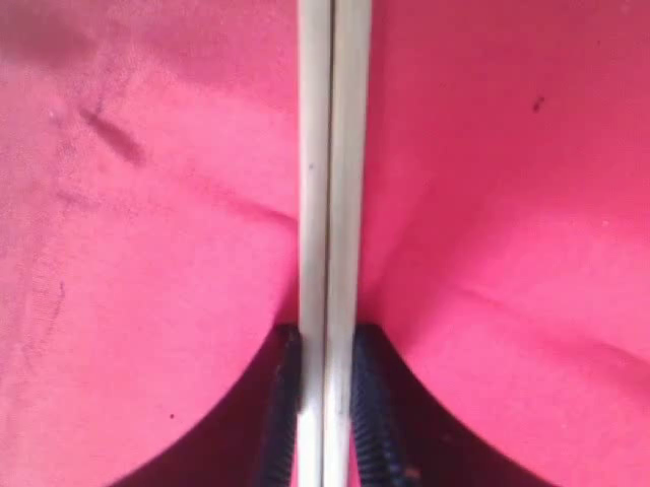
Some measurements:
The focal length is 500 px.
viewer distance to pixel (x=408, y=446): 7.0 centimetres
viewer distance to pixel (x=365, y=44): 9.5 centimetres
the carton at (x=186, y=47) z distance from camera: not visible
distance between the chopsticks at (x=330, y=152) and pixel (x=87, y=169): 5.1 centimetres
